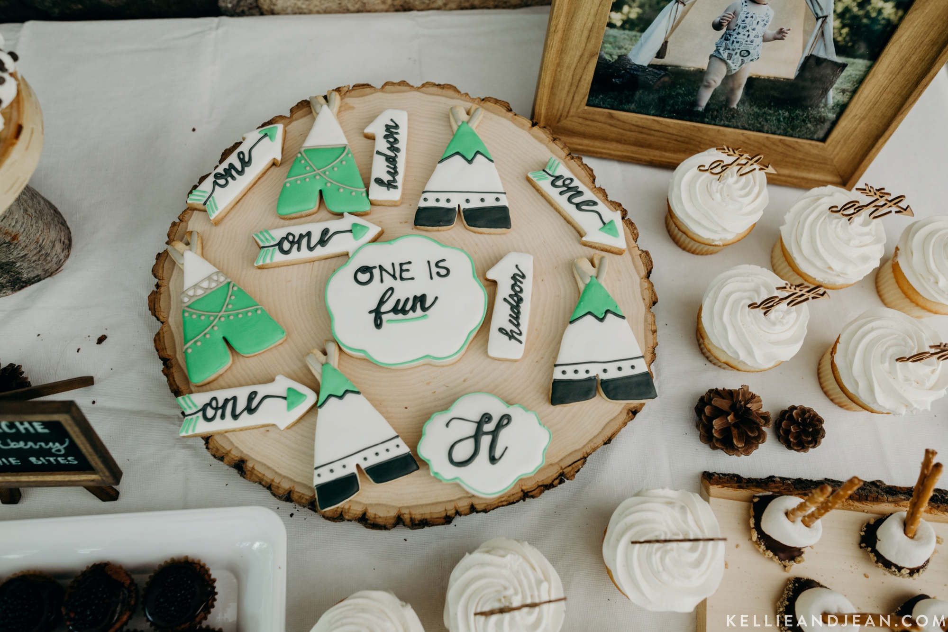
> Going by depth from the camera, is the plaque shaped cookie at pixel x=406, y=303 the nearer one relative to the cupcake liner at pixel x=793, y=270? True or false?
true
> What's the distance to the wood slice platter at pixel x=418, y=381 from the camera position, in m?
0.420 m
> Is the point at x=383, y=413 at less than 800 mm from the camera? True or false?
true
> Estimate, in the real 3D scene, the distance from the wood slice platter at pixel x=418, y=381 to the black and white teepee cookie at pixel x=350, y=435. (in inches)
2.2 in
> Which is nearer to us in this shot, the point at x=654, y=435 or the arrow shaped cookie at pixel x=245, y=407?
the arrow shaped cookie at pixel x=245, y=407
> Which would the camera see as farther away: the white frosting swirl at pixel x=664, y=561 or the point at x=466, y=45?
the point at x=466, y=45
